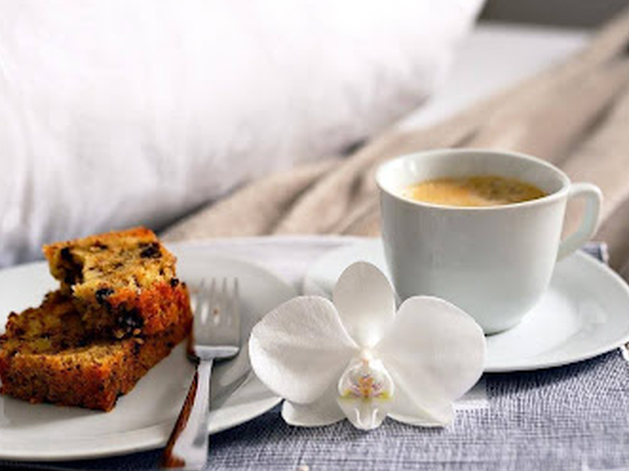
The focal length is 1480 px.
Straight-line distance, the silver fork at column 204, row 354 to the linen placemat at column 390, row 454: 12 cm.
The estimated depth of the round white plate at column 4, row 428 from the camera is 68 cm.
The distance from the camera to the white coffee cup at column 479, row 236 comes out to 72 cm.
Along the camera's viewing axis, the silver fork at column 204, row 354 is 72 cm out.
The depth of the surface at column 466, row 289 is 73 cm.
